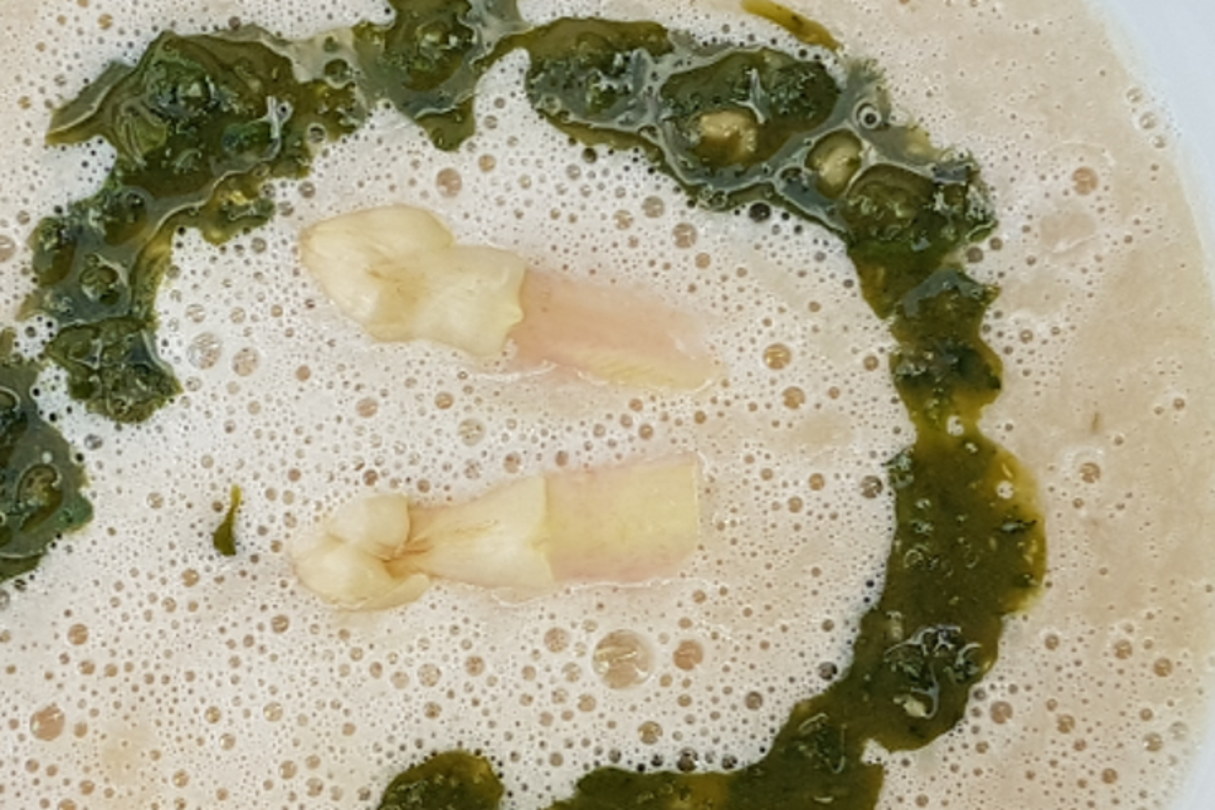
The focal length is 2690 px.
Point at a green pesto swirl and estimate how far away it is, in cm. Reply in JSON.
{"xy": [724, 161], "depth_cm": 24.9}
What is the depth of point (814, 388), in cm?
24.8
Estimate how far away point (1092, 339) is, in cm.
24.6
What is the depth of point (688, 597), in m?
0.247
